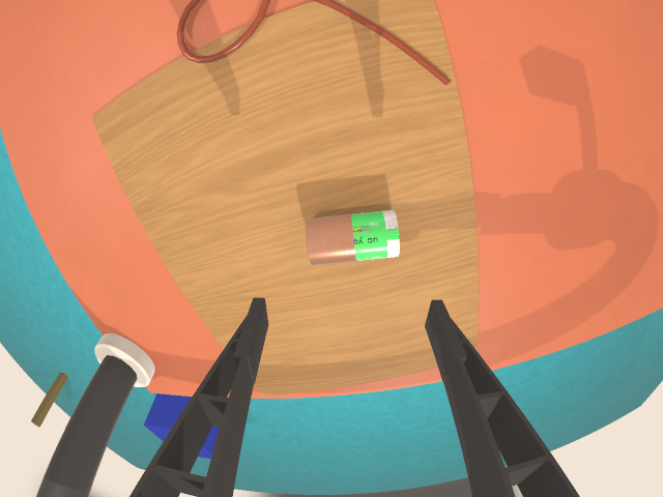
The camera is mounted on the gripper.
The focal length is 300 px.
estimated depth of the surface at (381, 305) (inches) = 10
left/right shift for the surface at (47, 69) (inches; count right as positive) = -10
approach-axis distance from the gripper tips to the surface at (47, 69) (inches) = 4
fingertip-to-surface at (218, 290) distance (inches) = 6
